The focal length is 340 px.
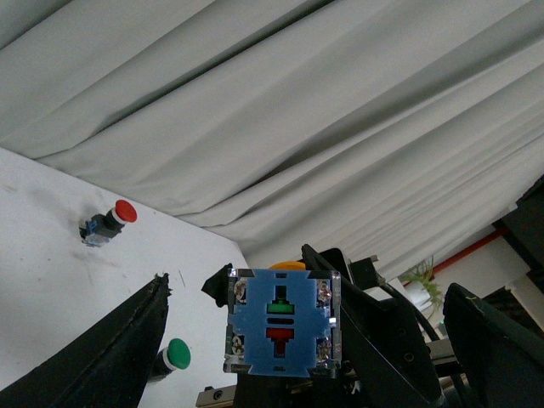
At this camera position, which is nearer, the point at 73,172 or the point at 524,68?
the point at 73,172

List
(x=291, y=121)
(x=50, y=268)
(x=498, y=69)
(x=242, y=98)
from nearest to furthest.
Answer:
(x=50, y=268), (x=242, y=98), (x=291, y=121), (x=498, y=69)

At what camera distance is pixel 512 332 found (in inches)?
3.01

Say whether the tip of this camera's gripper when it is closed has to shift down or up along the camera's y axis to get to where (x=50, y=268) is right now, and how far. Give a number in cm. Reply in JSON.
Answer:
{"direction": "down", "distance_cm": 5.1}

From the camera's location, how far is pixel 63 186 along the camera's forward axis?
0.51m

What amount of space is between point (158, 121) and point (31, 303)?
278 millimetres

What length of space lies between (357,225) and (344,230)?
0.149 ft

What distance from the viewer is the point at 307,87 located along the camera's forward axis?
56.8cm

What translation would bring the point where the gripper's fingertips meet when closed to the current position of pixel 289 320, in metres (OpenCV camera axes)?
(-0.004, 0.010, -0.006)

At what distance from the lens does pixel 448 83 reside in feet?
2.31

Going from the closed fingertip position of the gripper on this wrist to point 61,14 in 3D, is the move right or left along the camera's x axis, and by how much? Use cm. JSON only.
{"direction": "left", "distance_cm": 21.1}

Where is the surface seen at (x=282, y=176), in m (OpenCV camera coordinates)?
(0.022, -0.072, 0.754)

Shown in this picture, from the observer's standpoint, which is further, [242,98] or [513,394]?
[242,98]

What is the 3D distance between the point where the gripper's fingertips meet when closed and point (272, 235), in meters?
0.90

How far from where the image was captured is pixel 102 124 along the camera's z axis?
46.3 centimetres

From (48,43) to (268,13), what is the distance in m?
0.24

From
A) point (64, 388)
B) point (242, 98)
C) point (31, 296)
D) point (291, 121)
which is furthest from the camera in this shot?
point (291, 121)

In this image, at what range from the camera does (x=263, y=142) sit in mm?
644

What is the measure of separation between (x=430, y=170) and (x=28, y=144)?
94.1 centimetres

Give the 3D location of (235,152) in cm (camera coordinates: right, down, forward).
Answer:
(-6.9, -10.6, 64.0)

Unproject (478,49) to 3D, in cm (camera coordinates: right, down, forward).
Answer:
(40.0, -31.0, 65.3)

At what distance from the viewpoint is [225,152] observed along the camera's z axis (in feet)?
2.07

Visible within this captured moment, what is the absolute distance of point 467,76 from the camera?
2.316 ft

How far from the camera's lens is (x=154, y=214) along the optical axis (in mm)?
705

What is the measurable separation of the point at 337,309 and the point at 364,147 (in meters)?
0.72

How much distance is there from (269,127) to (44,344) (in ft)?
1.50

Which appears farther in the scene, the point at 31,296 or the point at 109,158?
the point at 109,158
